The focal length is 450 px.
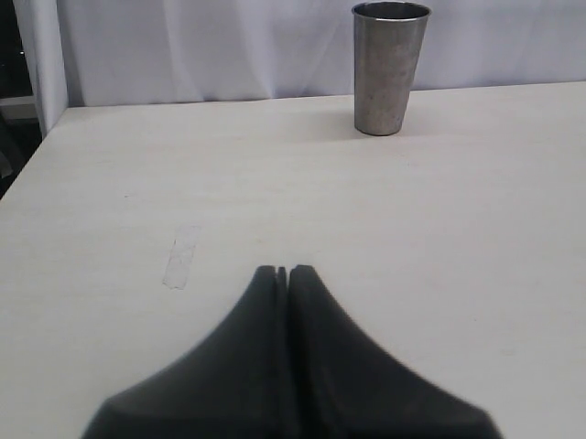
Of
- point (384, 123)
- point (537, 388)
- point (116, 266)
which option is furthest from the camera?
point (384, 123)

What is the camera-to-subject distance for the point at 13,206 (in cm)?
44.6

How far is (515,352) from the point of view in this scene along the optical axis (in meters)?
0.299

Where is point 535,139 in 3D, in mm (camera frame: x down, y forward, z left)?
(-72, 547, -293)

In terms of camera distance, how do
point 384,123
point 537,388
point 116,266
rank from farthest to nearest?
point 384,123
point 116,266
point 537,388

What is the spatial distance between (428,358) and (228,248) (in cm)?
18.2

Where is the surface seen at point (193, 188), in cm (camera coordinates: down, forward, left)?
(-1.1, 46.6, 10.1)

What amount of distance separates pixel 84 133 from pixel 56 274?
0.264 meters

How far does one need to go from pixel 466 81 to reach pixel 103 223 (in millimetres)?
556

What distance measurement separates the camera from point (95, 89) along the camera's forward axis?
62.7 centimetres

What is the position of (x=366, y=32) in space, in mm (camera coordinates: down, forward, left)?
(-180, 490, -82)

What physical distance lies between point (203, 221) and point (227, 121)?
0.727ft

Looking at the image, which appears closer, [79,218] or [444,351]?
[444,351]

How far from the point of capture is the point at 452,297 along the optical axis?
0.339 m

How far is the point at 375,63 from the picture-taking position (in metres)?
0.504

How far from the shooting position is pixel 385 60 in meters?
0.500

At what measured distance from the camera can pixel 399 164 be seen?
0.504 meters

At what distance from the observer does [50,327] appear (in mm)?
322

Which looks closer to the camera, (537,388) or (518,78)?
(537,388)

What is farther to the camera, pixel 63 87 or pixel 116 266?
pixel 63 87

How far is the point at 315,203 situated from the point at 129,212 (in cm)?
17.9

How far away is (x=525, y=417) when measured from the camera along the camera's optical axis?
0.862ft

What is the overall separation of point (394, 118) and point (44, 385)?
0.441 m
